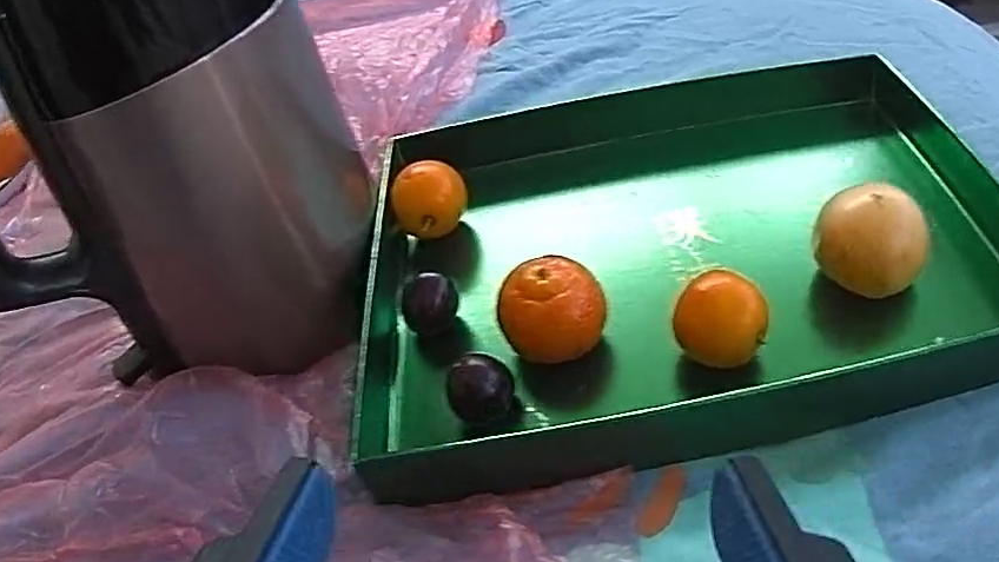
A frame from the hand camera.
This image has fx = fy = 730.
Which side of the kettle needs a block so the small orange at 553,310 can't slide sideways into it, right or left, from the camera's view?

Right

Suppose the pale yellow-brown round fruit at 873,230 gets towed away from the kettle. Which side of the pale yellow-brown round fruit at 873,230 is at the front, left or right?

Right

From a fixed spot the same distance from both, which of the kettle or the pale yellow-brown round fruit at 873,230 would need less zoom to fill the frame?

The kettle

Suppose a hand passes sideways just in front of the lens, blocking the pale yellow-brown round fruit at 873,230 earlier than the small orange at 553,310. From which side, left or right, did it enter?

Right

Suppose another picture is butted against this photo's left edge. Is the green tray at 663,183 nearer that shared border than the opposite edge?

No

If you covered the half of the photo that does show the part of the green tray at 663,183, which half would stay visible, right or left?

Left

